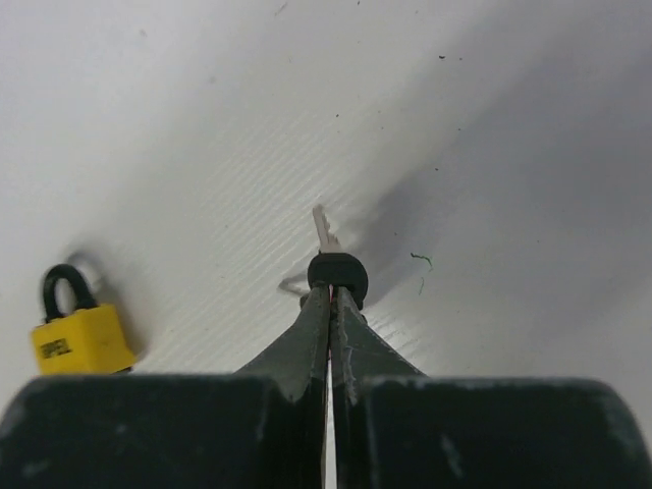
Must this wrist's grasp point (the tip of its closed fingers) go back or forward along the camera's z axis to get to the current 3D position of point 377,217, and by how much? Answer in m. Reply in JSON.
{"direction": "forward", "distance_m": 0.040}

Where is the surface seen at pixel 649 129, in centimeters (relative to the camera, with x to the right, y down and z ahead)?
(11.8, -4.2, 15.7)

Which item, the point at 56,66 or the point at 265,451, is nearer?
the point at 265,451

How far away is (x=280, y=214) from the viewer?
20.2 centimetres

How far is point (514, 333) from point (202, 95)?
0.174 m

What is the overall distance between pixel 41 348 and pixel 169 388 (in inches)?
9.12

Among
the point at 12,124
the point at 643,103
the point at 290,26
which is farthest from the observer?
the point at 12,124

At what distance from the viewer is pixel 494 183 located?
0.572 ft

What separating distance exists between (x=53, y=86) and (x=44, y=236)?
8.0 cm

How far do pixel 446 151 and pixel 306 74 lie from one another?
0.069m

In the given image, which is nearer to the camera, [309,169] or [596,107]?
[596,107]

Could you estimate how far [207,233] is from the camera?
0.214 m

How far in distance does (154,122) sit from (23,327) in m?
0.148

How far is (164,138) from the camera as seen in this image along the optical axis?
0.703 ft

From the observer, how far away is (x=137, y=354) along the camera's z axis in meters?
0.236

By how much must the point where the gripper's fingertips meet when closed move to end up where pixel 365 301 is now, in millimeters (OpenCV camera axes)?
(16, 8, 46)

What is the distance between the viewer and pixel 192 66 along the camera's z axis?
0.674ft

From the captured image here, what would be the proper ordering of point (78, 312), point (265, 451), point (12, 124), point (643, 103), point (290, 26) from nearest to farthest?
point (265, 451)
point (643, 103)
point (290, 26)
point (78, 312)
point (12, 124)

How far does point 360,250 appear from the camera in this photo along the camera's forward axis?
0.193m

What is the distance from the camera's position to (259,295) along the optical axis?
0.211 meters

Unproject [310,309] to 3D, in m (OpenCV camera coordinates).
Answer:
(-0.004, 0.018, 0.119)

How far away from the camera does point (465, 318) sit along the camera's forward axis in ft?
0.605

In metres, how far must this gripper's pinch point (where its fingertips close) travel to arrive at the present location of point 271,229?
0.066

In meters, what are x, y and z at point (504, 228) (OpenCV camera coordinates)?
(0.072, -0.006, 0.175)

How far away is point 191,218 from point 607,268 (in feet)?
0.599

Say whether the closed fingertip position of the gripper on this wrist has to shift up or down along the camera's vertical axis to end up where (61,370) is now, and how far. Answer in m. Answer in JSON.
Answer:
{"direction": "down", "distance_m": 0.044}

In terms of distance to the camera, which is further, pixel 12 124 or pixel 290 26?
pixel 12 124
